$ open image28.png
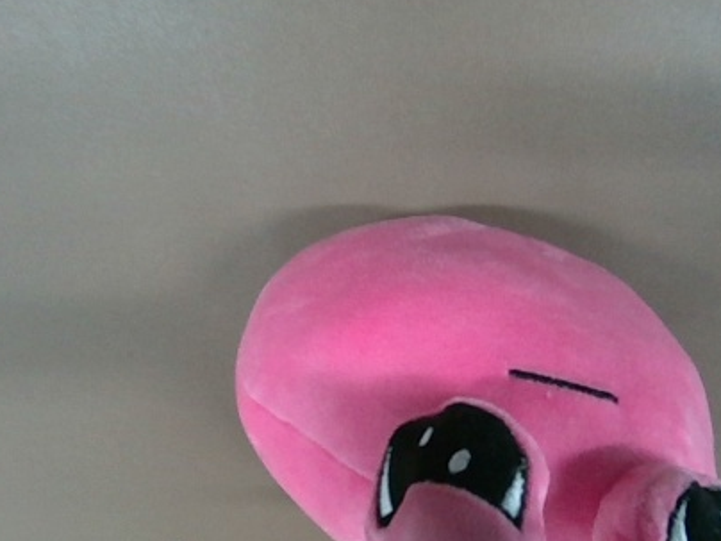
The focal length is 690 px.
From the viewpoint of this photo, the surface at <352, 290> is 23.0 centimetres away.
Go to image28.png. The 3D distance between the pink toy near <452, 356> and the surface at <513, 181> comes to 13.8 centimetres.
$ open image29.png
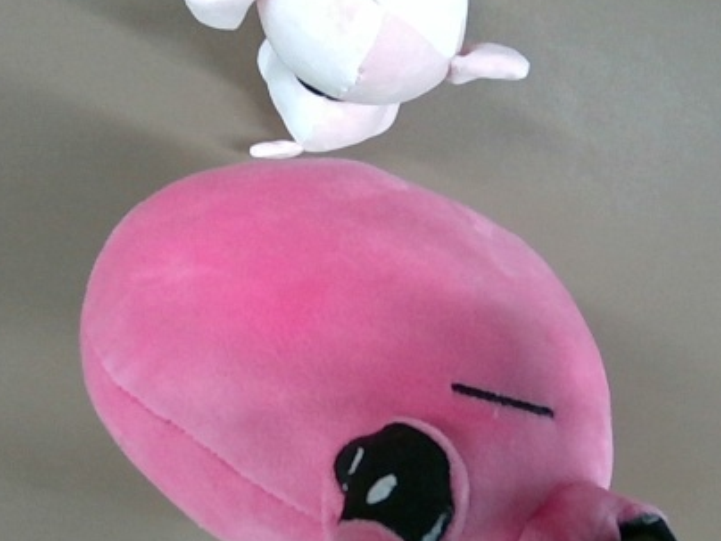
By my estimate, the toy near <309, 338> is 17.0 centimetres from the camera.
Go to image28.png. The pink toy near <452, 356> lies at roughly 20.2 centimetres from the camera.
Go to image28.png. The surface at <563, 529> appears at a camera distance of 19.0 centimetres.
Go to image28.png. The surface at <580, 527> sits 18.9 centimetres from the camera.
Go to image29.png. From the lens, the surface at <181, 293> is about 18.9 centimetres away.
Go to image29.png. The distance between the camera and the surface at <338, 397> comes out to 16.2 centimetres.
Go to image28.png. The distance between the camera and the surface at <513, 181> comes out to 31.5 centimetres.
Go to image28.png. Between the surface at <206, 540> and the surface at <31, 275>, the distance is 16.6 centimetres.
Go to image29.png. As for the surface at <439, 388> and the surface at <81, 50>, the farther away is the surface at <81, 50>.
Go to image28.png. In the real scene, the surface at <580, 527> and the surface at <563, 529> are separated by 0.5 centimetres, point to point.
